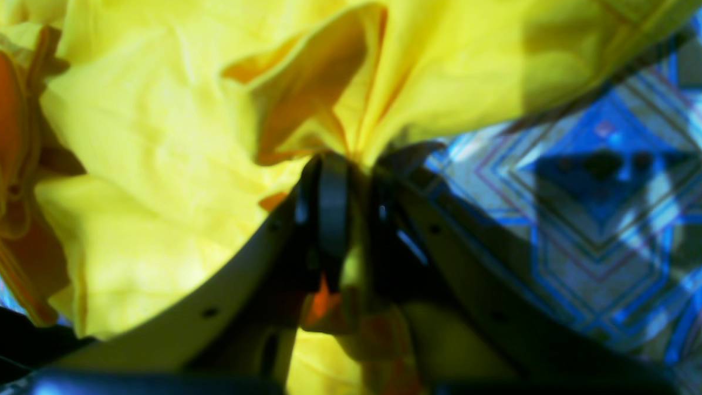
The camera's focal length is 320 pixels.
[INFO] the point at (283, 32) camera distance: 113 mm.
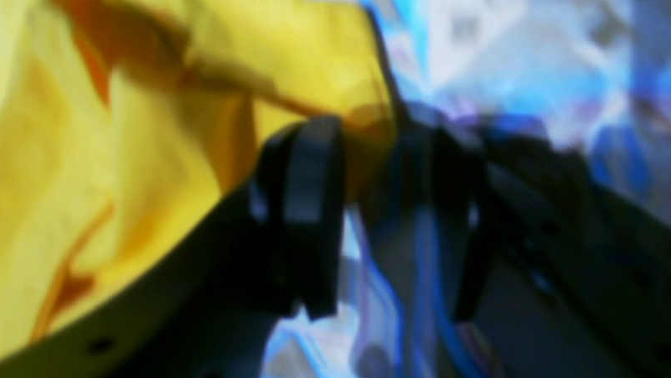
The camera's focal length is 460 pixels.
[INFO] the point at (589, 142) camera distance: 98 mm.
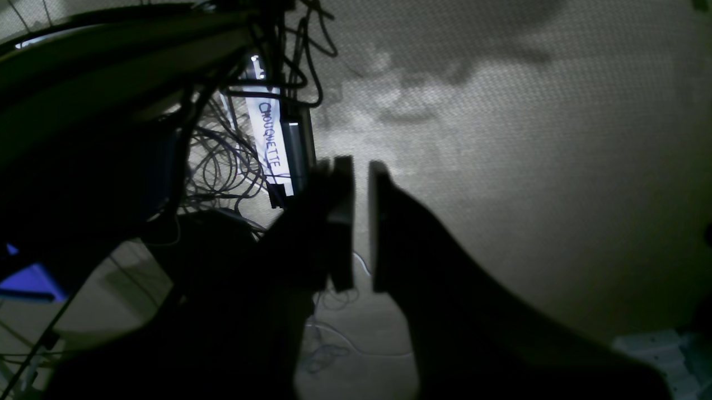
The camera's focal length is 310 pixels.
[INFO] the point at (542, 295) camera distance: 952 mm.
